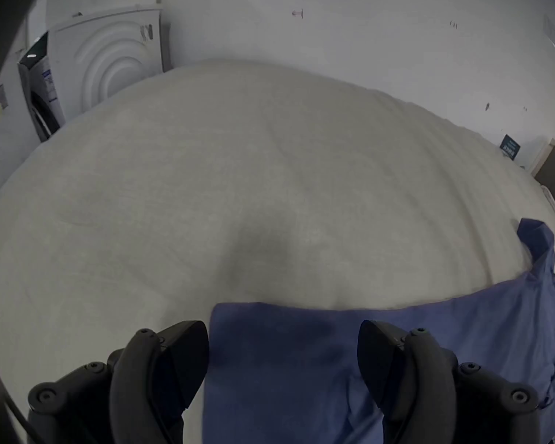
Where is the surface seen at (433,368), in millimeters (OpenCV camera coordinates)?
(50, 47, 43)

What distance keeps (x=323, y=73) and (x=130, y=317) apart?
100.1cm

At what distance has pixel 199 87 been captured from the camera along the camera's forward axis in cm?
40.0

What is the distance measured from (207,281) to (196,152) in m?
0.158

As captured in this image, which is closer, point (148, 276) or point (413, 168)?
point (148, 276)

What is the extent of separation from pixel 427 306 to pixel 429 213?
120 millimetres

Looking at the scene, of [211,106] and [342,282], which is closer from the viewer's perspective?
[342,282]

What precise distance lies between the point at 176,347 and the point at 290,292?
0.270 ft

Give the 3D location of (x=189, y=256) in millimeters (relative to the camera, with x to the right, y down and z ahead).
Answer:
(-65, 25, 145)

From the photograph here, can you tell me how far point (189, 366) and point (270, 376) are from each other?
0.048 meters

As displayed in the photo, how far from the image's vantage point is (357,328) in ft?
0.389

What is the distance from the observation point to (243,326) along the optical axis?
117 mm

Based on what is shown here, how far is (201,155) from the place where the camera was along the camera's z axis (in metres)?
0.222

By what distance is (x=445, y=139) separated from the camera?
0.412 metres

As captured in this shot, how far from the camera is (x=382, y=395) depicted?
61 mm

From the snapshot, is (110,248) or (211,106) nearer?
(110,248)

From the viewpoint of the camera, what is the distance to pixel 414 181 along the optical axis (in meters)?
0.238

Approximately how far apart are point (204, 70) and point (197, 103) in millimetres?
369

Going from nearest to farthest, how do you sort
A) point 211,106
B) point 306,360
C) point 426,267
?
point 306,360, point 426,267, point 211,106

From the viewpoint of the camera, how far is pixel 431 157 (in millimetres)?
301

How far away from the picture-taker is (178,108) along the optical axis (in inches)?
12.30

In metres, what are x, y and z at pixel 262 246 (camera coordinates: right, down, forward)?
(-0.011, 0.018, 0.156)

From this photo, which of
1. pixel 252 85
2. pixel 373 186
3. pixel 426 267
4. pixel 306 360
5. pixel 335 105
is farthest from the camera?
pixel 252 85
